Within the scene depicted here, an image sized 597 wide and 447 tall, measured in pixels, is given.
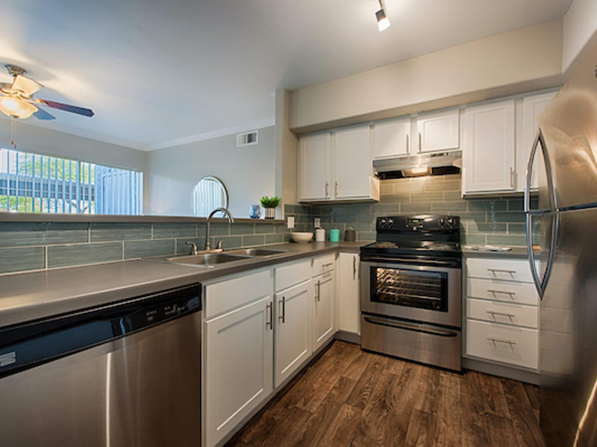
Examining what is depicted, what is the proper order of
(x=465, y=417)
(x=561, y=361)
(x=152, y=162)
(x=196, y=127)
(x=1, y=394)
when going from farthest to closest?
(x=152, y=162) → (x=196, y=127) → (x=465, y=417) → (x=561, y=361) → (x=1, y=394)

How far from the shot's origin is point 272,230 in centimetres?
260

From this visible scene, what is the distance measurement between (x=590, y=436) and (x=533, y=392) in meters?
1.22

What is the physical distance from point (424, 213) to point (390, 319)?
1150mm

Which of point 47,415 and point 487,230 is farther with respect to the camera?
point 487,230

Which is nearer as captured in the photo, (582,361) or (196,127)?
(582,361)

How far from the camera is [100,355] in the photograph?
837mm

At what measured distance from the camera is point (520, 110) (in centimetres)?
204

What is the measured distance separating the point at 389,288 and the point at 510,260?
2.92ft

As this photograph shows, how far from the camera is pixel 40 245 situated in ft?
3.84

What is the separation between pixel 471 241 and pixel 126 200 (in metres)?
6.19

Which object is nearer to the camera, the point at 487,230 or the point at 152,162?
the point at 487,230

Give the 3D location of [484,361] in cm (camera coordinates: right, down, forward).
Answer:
(142, 106, 194)

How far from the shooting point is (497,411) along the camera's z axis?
1542mm

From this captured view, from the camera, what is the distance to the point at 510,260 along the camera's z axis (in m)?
1.84

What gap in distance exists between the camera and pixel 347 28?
194 cm

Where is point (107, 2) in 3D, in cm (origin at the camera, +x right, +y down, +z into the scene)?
(-129, -150, 182)

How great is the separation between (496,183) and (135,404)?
106 inches

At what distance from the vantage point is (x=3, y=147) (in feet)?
13.3

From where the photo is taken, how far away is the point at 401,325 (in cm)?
214

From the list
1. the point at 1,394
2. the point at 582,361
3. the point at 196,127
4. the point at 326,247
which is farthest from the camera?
the point at 196,127

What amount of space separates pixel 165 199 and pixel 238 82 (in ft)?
11.7

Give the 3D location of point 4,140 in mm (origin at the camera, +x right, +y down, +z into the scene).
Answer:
(-4376, -1237, 4063)
